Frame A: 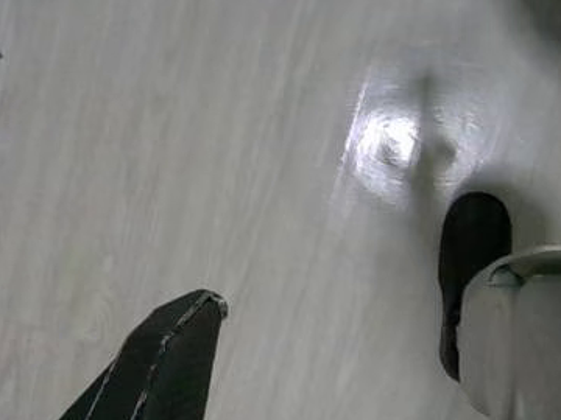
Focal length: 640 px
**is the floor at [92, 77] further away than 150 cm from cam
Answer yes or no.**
No.

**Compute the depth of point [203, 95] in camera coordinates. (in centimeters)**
About 71.9 cm.

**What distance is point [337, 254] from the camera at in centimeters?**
About 70.7 cm.

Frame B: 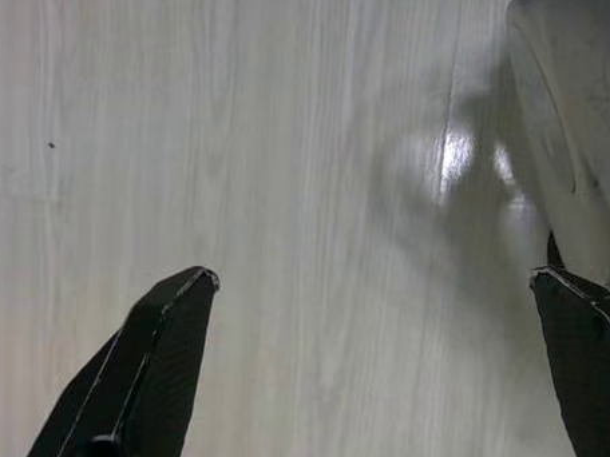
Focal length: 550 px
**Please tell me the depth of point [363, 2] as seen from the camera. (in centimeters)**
About 48.2 cm.

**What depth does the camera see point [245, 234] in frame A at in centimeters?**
About 72.6 cm.

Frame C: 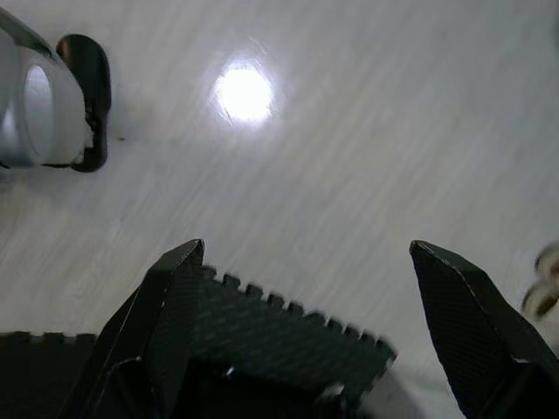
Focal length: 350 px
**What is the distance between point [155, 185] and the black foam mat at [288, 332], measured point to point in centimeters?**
About 40.0 cm.

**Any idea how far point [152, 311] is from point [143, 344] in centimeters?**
About 0.8 cm.

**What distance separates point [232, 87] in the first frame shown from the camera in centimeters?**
About 71.1 cm.

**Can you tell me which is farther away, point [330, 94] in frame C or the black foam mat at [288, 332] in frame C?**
The black foam mat at [288, 332] in frame C.

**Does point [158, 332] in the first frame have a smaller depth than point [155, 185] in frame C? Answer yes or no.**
Yes.

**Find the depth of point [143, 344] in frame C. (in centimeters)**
About 6.7 cm.

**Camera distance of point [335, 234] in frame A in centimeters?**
About 70.6 cm.

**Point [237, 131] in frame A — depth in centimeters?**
About 71.5 cm.

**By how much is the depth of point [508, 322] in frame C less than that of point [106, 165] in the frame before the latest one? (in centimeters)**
52.0 cm.

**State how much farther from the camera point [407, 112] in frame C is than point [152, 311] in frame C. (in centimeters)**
About 58.4 cm.

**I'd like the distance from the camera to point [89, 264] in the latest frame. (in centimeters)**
About 61.1 cm.

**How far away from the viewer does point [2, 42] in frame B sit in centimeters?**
About 61.6 cm.

